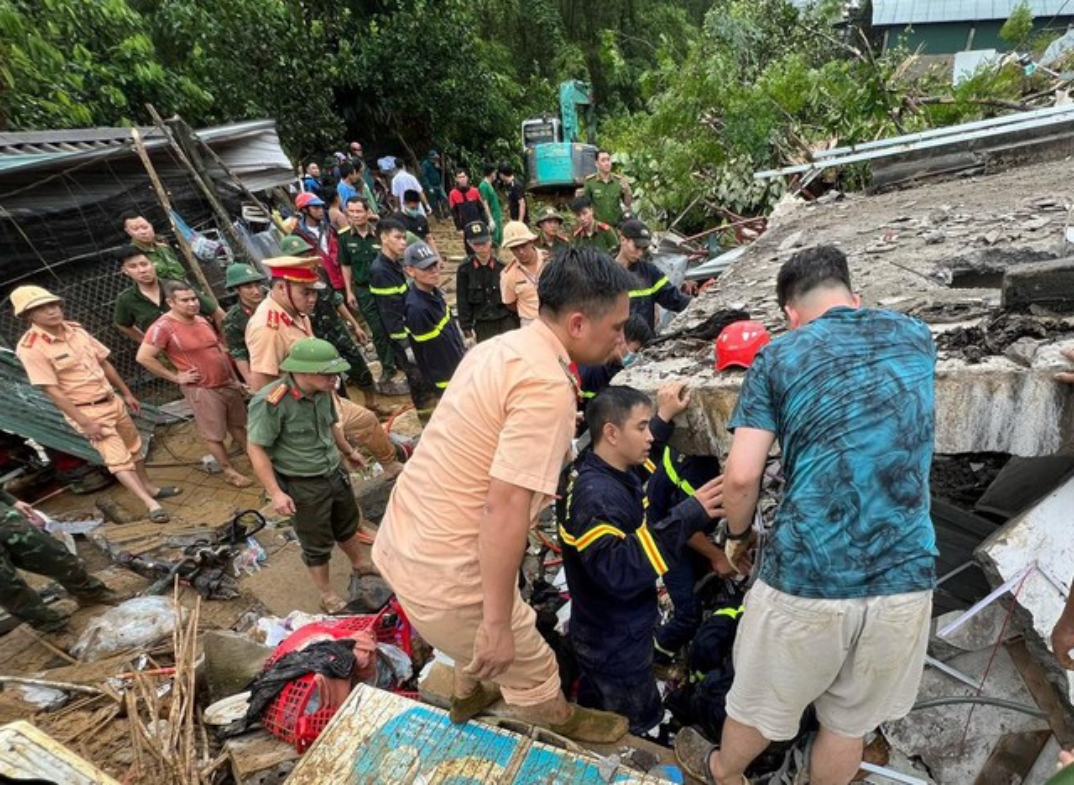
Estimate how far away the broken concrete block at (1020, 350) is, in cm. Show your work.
Opposite edges: (1006, 347), (1036, 357)
Real span ≈ 10.8 cm
Apparent span = √((1036 − 1006)² + (357 − 347)²) = 32 px
Focal length ≈ 600 px
Distance = focal length × real span / apparent span = 600 × 10.8 / 32 = 202.5 cm
